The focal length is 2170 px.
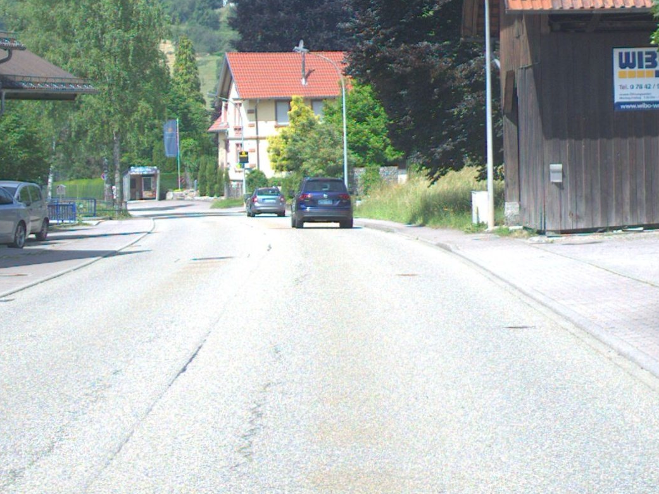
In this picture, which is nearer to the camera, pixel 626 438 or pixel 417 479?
pixel 417 479

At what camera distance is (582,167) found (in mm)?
43923

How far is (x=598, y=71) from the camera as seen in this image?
144 feet

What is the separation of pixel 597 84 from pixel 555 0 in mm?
2223

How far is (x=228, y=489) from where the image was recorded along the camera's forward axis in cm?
1062

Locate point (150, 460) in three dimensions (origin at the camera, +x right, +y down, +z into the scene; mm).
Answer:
(-957, 1140, 11672)

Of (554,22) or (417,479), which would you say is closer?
(417,479)

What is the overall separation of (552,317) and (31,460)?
12163 millimetres

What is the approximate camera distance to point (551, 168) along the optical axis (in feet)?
151

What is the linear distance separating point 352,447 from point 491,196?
49499mm

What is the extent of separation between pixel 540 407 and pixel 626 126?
30.0 m

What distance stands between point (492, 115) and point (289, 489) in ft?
156

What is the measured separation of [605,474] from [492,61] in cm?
4789

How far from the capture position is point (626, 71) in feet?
144

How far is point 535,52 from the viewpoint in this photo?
48.6 m

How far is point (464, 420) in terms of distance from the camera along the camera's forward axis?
1358 cm

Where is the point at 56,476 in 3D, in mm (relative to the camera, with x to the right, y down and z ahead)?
(-1401, 1172, 11167)

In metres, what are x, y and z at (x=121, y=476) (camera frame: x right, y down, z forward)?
(-1.05, 1.15, 11.02)

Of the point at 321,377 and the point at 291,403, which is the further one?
the point at 321,377

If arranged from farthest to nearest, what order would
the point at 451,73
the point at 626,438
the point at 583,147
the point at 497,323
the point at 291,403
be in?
the point at 451,73 > the point at 583,147 > the point at 497,323 > the point at 291,403 > the point at 626,438

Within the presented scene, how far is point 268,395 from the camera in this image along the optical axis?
594 inches

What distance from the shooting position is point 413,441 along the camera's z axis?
12.6 meters

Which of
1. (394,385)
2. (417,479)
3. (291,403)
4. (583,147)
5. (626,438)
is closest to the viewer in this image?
(417,479)
